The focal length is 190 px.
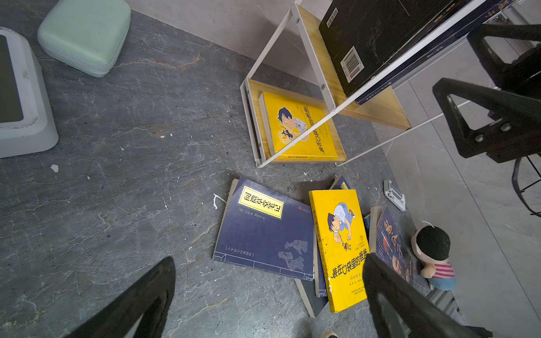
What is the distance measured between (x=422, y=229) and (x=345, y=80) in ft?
1.976

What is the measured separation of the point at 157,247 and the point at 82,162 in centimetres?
14.6

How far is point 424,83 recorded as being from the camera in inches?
29.94

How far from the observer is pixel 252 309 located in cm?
29.9

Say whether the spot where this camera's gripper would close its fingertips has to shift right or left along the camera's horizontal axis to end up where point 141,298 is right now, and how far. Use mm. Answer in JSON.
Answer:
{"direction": "left", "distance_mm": 49}

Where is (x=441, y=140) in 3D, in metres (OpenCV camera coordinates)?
(0.645, -0.070, 0.714)

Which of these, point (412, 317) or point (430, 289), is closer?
point (412, 317)

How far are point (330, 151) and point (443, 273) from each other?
0.513 meters

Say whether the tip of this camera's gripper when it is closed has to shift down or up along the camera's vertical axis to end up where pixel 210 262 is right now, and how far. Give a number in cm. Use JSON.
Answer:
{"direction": "down", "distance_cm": 9.7}

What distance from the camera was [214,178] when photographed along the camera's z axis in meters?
0.346

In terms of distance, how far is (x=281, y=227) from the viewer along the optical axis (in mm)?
359

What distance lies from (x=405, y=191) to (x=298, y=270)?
700mm

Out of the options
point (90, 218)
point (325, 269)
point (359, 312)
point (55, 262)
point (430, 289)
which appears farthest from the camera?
point (430, 289)

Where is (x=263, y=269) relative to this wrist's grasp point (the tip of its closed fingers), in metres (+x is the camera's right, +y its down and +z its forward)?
(-0.010, 0.119, 0.221)

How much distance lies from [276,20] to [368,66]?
343 millimetres

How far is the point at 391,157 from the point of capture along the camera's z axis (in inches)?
33.47

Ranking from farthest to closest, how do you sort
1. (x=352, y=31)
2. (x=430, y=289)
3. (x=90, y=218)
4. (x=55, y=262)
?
(x=430, y=289) → (x=352, y=31) → (x=90, y=218) → (x=55, y=262)

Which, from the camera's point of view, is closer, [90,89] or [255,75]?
[90,89]

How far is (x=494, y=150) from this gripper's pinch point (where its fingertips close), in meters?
0.238

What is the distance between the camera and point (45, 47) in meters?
0.252

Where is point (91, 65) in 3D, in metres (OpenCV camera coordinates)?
(-0.264, -0.130, 0.279)

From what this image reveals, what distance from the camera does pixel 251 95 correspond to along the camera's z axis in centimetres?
43.2

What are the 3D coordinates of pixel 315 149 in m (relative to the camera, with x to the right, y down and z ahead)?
(0.111, -0.025, 0.464)

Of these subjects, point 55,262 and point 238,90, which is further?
point 238,90

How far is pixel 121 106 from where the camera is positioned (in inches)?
12.04

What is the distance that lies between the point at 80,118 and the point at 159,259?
0.716 ft

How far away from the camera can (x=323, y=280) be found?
1.194 ft
